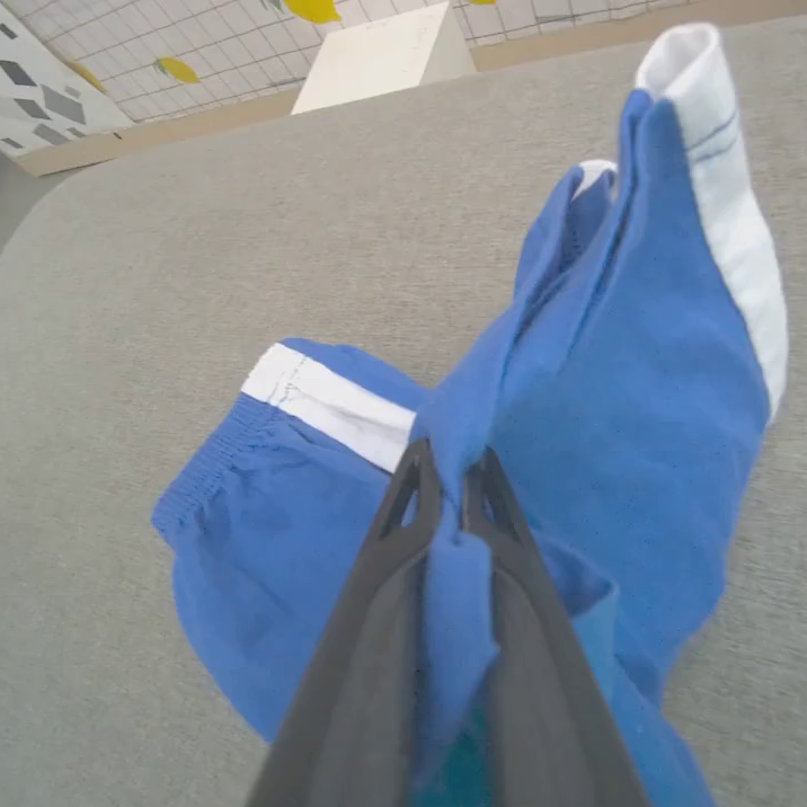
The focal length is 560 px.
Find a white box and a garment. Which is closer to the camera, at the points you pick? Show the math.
White box: pixel (390, 54), depth ~ 77.4 cm
Garment: pixel (615, 384), depth ~ 12.6 cm
Compare the depths: 12.6 < 77.4
Answer: garment
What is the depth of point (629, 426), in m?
0.13
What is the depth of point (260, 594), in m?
0.19
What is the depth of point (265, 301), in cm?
31.8
